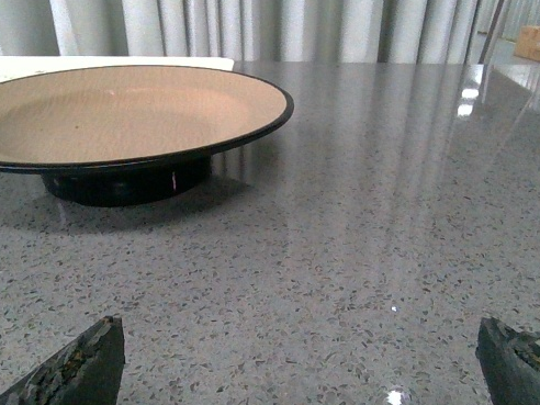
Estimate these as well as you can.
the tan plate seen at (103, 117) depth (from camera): 33 cm
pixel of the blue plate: Can't see any blue plate
